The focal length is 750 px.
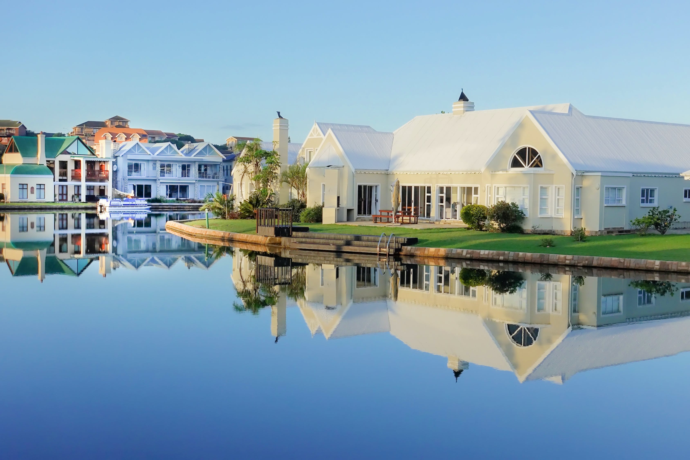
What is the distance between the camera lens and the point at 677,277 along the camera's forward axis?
21969 mm

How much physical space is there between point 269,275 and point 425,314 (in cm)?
740

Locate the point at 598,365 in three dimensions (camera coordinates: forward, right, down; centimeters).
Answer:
(1209, 406, 217)

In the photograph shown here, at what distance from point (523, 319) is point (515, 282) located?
522 centimetres

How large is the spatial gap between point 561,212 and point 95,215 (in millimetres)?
42021

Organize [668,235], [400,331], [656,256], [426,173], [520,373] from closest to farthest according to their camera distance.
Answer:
[520,373] → [400,331] → [656,256] → [668,235] → [426,173]

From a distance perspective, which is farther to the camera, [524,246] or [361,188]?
[361,188]

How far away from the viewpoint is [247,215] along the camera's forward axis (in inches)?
1689

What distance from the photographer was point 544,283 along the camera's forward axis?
2073cm

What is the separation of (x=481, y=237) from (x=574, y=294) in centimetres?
1037

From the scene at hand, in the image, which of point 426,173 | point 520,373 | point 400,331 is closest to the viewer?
point 520,373

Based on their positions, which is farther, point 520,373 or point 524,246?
point 524,246

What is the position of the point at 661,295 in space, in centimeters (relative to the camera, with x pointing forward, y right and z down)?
(1847, 775, 160)

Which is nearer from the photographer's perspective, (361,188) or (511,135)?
(511,135)

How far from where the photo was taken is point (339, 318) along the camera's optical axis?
16094 mm

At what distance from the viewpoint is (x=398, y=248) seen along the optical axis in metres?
28.1

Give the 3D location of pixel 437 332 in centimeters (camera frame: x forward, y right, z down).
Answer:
(1460, 178, 199)

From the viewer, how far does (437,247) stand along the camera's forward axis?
2762 centimetres

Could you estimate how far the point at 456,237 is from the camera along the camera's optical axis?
29.3 metres

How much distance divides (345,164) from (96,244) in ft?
41.8

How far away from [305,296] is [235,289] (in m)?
2.56

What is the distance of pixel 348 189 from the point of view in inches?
1510

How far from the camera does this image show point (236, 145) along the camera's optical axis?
48562 mm
